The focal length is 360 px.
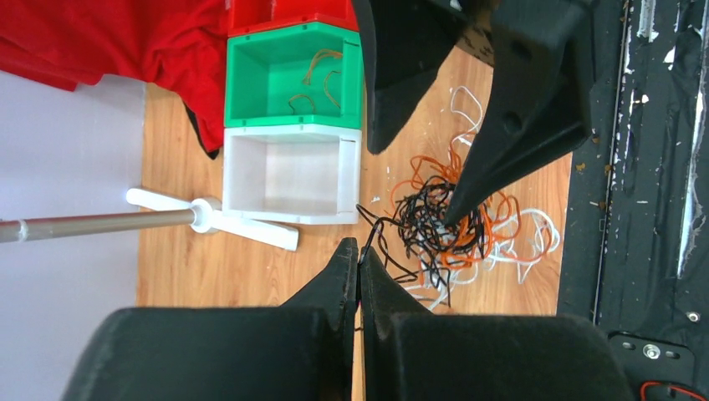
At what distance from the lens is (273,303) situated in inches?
21.85

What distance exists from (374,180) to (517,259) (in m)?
0.20

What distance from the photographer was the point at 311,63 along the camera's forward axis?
51.1cm

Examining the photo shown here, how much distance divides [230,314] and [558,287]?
0.44 metres

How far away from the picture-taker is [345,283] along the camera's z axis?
0.10 meters

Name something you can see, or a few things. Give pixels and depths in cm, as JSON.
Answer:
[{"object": "green bin", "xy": [293, 120], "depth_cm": 43.9}]

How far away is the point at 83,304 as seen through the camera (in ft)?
1.98

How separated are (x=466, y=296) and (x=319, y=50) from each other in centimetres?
37.1

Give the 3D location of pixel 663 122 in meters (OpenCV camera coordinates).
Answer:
(0.302, -0.082, 0.356)

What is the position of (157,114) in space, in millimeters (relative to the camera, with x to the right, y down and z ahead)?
(-372, -163, 655)

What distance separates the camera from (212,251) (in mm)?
604

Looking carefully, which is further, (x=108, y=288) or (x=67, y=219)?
(x=108, y=288)

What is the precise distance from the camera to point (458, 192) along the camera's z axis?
0.17 metres

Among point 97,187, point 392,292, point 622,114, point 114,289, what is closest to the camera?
point 392,292

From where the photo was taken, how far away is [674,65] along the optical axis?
0.35 metres

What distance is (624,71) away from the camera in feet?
1.22

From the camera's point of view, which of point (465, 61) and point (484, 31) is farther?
point (465, 61)

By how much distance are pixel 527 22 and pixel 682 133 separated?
0.37m
